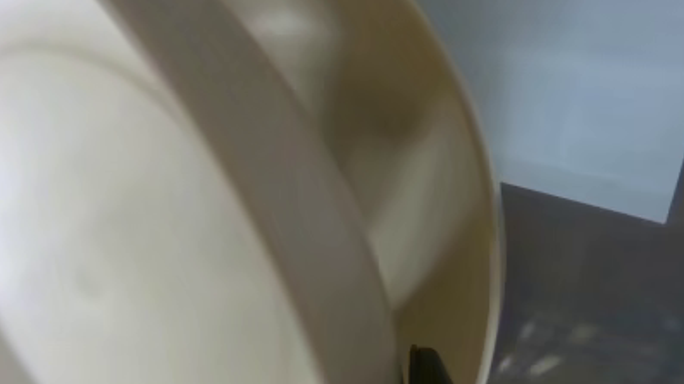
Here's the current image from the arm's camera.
Q: Check whether the distance from the camera to the point at [529, 276] is below 140 mm. Format: JSON
A: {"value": false}
Q: Tell me if the point at [188, 328] is beyond 60 mm from the camera. Format: JSON
A: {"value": true}
Q: How far does the camera sit from the point at [388, 85] in mm? Format: JSON
A: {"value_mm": 171}
Q: Please report the distance between the lens and the point at [295, 35]. Report lengths in mm. Format: JSON
A: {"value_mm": 180}
Q: What is the distance between the camera and the point at [555, 202] in mm? Format: JSON
A: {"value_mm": 170}
Q: How far is it from the point at [529, 276] over to the point at [188, 328] in mm? Format: JSON
A: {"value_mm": 107}
